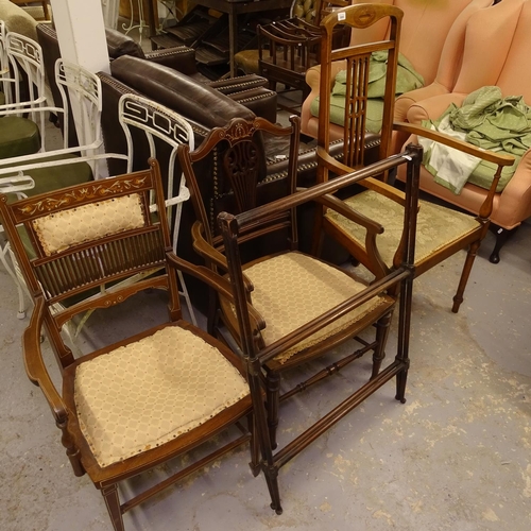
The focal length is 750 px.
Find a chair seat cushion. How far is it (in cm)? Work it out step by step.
Position in the image: (153, 392)
Edges: (79, 420), (232, 364)
Apparent span = √((232 − 79)² + (420 − 364)²) = 163 px
Actual span ≈ 39.8 cm
Depth = focal length × actual span ÷ apparent span = 750 × 39.8 ÷ 163 = 183.1 cm
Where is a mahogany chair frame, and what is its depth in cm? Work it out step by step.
Position in the image: (357, 144)
Edges: (336, 11), (452, 310)
Apparent span = √((452 − 336)² + (310 − 11)²) = 321 px
Actual span ≈ 100.4 cm
Depth = focal length × actual span ÷ apparent span = 750 × 100.4 ÷ 321 = 234.6 cm
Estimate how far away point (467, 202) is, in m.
2.79
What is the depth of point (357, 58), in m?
2.35
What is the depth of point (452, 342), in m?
2.44
